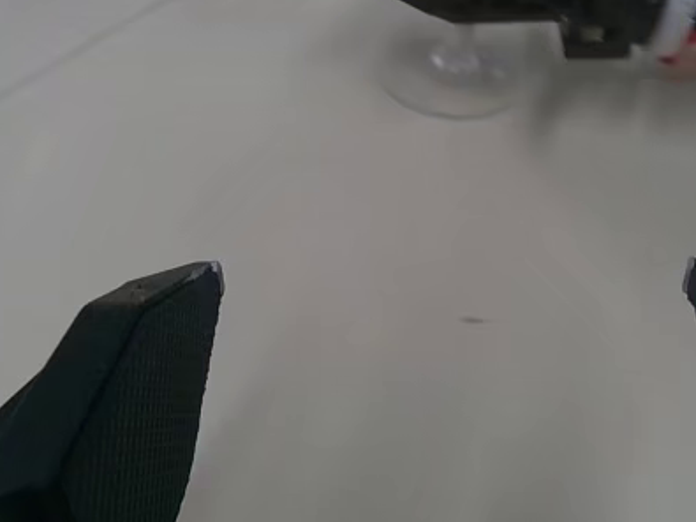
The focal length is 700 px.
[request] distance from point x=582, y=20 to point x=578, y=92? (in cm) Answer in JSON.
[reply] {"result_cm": 5}
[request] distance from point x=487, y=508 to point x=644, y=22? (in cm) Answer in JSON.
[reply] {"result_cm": 20}
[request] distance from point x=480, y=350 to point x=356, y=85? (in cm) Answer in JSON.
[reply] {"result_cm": 15}
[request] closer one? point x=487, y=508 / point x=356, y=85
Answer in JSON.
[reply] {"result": "point x=487, y=508"}
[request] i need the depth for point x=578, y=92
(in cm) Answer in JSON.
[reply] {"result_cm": 31}
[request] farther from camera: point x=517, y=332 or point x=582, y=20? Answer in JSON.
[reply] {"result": "point x=582, y=20"}
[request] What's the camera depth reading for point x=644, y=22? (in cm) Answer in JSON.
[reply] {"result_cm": 26}
